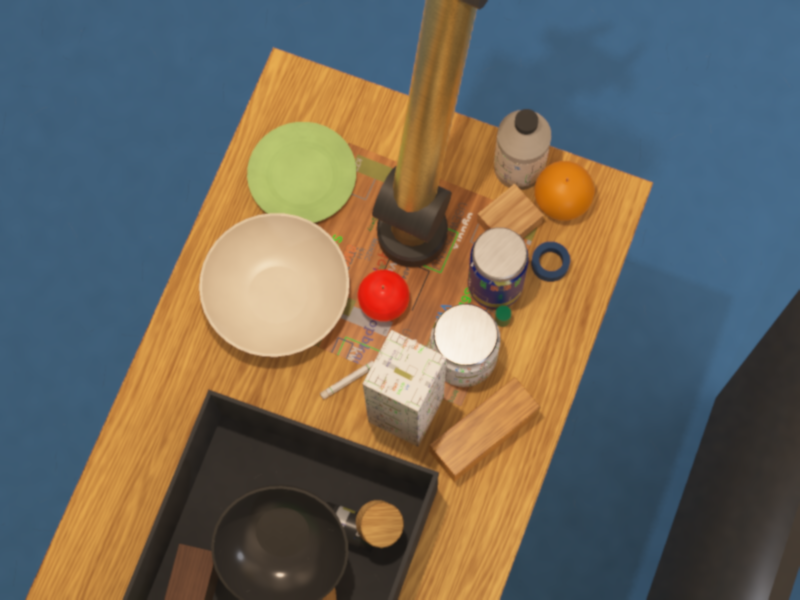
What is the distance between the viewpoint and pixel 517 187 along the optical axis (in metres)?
2.155

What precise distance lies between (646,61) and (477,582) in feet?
4.988

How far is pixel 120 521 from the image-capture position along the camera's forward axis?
2.069 meters

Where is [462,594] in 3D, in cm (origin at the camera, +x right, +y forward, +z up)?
(7.8, 203.8, -36.9)

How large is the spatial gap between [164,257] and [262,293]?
40.95 inches

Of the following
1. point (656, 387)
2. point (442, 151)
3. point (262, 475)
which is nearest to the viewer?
point (442, 151)

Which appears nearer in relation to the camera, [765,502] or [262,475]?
[765,502]

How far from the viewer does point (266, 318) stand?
7.011 ft

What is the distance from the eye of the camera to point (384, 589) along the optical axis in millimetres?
2038

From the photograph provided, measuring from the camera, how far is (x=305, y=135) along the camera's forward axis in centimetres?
220.2

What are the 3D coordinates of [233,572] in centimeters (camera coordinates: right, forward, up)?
(-20.2, 197.4, -33.0)

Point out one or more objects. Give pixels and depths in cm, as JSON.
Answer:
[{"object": "bowl", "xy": [274, 284], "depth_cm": 215.0}]

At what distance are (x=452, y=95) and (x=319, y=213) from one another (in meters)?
0.399

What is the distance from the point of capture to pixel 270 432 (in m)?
2.096

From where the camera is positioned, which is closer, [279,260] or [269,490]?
[269,490]

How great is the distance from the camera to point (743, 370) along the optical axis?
8.983ft

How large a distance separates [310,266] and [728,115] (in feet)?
4.434

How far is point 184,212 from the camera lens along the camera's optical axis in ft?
10.411
